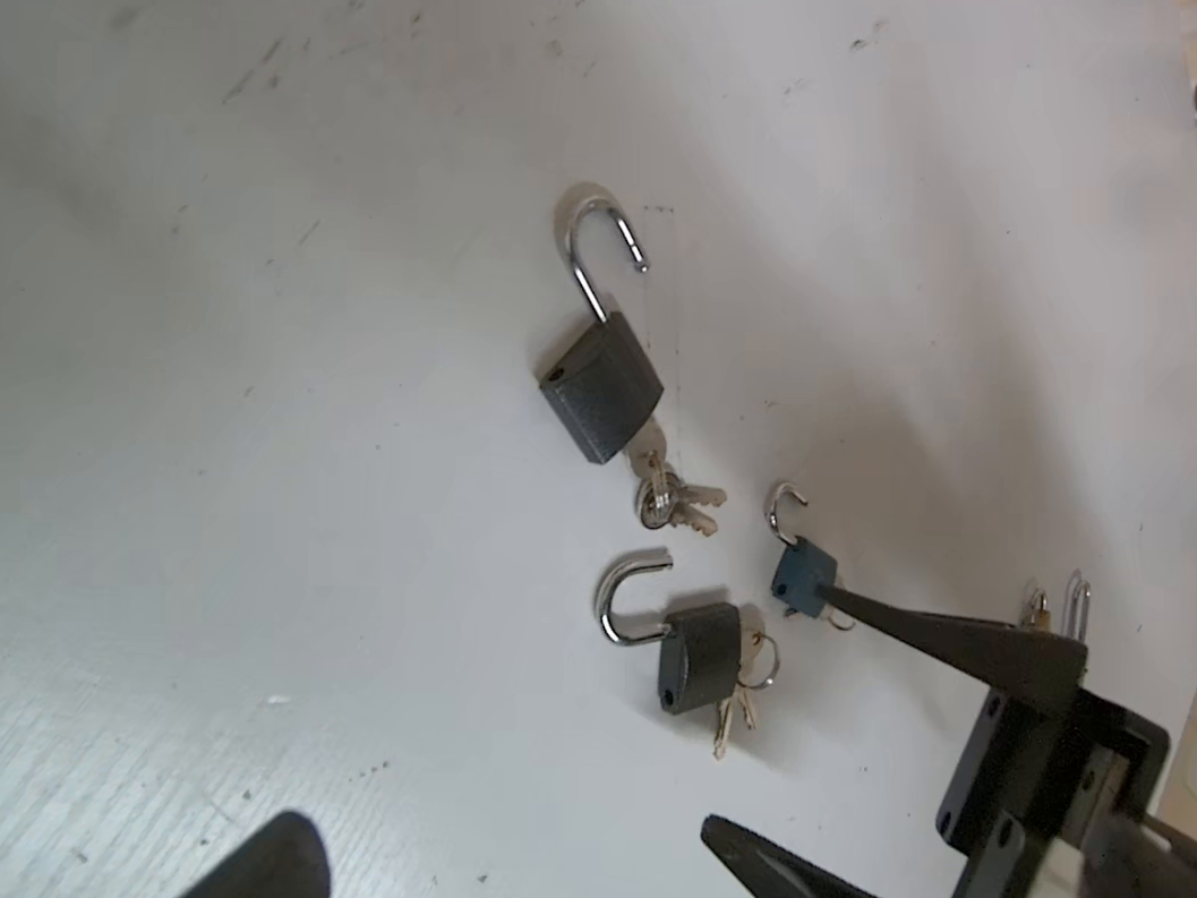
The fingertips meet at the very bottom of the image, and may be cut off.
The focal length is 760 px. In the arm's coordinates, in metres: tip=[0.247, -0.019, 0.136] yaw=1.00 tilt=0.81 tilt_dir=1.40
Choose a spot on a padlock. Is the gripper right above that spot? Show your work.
Padlock: at (599, 386)
Where the gripper would land: (333, 582)
Offset right in the picture: about 0.069 m
Offset up in the picture: about 0.040 m
Picture right, in the arm's axes = (cos(yaw), sin(yaw)) = (cos(1.00), sin(1.00)) = (0.540, 0.841)
Picture up, in the arm's axes = (-sin(yaw), cos(yaw)) = (-0.841, 0.540)
Move = offset right * picture right + offset up * picture up = 0.069 * (0.540, 0.841) + 0.040 * (-0.841, 0.540) = (0.004, 0.080) m
Goal = tip + move = (0.247, -0.019) + (0.004, 0.080) = (0.251, 0.061) m
Length of the move = sqrt(0.004^2 + 0.080^2) = 0.080 m
Lined up (within 0.02 m)? 0.080 >= 0.02, so no
